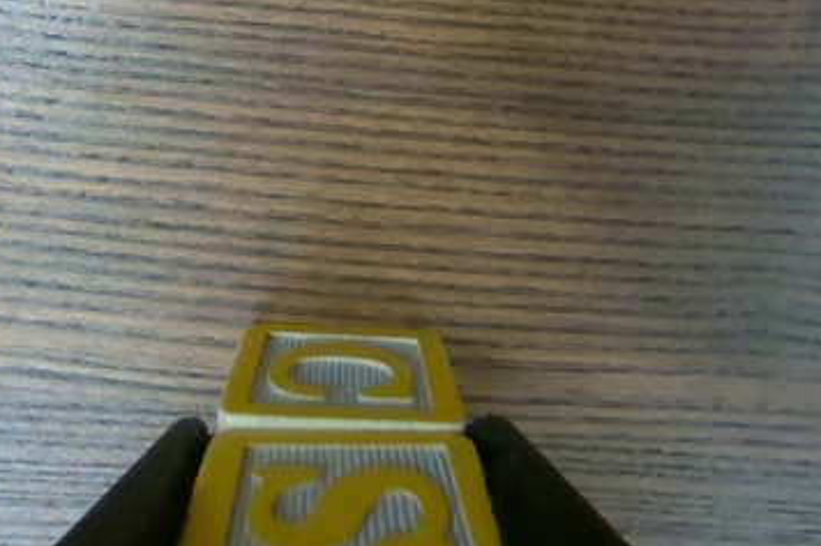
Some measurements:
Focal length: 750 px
[request] how far to the cube at (321, 378) from gripper tips in each direction
Measure in mm. Return JSON. Count right and down and forward as positive.
[reply] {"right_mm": -2, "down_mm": -9, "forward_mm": 5}
